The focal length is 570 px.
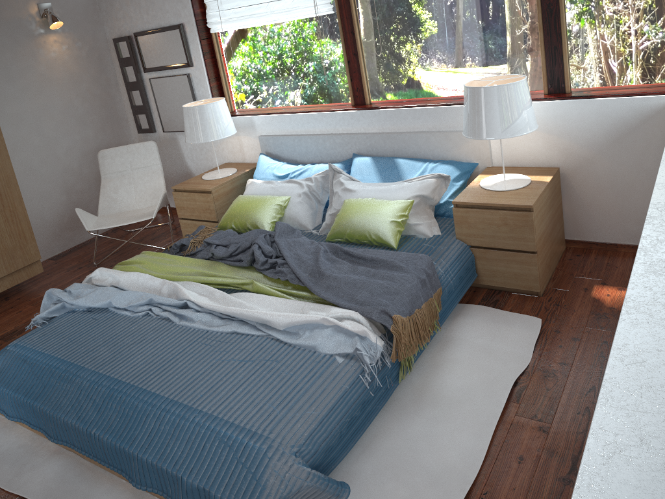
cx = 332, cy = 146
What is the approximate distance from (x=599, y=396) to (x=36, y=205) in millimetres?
4732

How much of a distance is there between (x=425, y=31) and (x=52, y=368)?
9.18 ft

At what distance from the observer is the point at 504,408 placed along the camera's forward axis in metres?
2.23

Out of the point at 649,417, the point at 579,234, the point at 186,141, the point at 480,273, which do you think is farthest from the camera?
the point at 186,141

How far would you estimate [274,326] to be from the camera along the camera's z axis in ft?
7.97

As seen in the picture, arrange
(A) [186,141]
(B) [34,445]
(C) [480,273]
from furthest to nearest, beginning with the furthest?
(A) [186,141] → (C) [480,273] → (B) [34,445]

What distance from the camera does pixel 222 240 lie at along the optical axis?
10.8 ft

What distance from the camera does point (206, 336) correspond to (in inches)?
101

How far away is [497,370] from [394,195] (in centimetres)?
116

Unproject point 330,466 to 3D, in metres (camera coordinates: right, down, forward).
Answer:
(-0.01, 1.11, 1.97)

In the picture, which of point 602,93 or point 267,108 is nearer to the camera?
point 602,93

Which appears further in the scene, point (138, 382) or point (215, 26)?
point (215, 26)

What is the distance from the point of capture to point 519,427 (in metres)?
2.13

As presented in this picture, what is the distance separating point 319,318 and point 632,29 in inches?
88.9

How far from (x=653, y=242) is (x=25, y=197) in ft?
15.1

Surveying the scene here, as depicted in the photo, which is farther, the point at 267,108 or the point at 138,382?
the point at 267,108

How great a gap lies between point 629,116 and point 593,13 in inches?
23.5

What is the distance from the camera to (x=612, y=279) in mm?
3000

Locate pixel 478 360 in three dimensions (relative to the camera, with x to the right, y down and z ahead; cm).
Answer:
(65, 95, 252)

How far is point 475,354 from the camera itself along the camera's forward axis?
257 centimetres

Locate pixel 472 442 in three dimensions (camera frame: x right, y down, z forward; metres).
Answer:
(0.51, 1.08, 2.07)

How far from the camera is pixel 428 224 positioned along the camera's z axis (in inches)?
128

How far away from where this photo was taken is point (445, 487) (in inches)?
74.8
